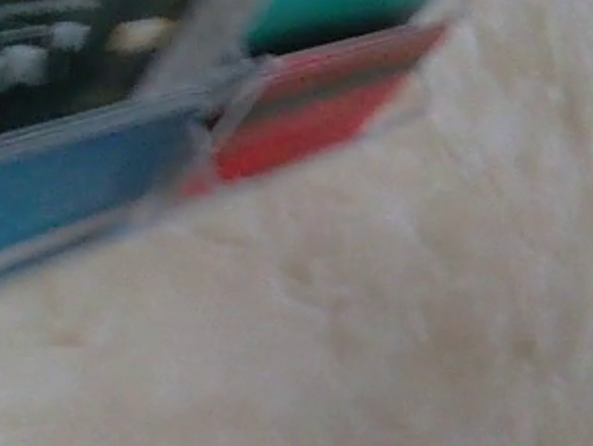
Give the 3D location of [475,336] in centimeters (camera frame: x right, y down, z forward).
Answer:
(7.6, 4.8, 32.4)

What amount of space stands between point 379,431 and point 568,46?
0.246m

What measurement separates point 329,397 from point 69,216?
0.121 m

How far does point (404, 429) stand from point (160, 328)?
11.6 cm

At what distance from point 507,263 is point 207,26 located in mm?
220

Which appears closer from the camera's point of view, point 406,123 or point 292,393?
point 292,393

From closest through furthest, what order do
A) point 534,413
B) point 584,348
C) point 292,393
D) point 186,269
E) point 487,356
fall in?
point 186,269 → point 292,393 → point 487,356 → point 534,413 → point 584,348

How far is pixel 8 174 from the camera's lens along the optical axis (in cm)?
13.8

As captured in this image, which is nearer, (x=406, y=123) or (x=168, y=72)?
(x=168, y=72)

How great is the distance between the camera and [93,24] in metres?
0.144

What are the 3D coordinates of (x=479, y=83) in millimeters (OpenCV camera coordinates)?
(80, -59, 347)

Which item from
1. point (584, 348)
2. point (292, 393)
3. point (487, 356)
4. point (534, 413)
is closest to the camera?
point (292, 393)

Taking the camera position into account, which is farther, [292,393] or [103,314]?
[292,393]

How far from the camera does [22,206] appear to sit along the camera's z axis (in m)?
0.152

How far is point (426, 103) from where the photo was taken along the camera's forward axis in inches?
12.44

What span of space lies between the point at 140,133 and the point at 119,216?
35 mm

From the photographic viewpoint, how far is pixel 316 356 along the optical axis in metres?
0.254

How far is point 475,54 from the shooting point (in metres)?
0.348

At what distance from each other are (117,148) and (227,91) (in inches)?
1.18

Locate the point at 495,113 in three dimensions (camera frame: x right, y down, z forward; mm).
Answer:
(89, -48, 354)

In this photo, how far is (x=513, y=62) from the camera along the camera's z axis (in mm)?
371

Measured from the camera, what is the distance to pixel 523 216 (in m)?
0.364

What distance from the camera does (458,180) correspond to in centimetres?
32.7
